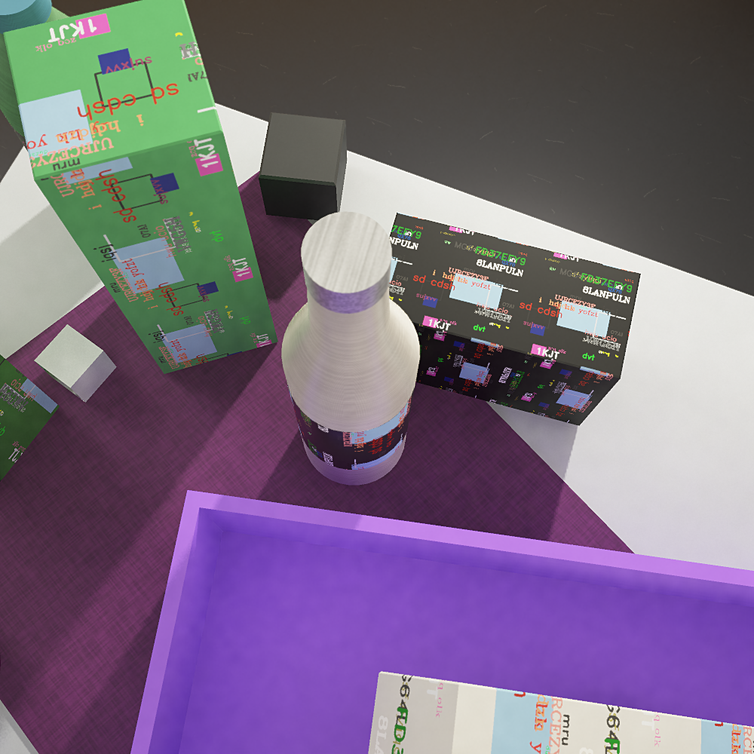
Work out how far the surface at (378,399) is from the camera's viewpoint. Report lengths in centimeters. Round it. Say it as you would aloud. Thirty-six centimetres
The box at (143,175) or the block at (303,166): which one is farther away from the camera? The block
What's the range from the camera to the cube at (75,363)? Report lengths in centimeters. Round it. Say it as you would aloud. Forty-eight centimetres
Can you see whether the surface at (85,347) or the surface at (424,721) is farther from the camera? The surface at (85,347)
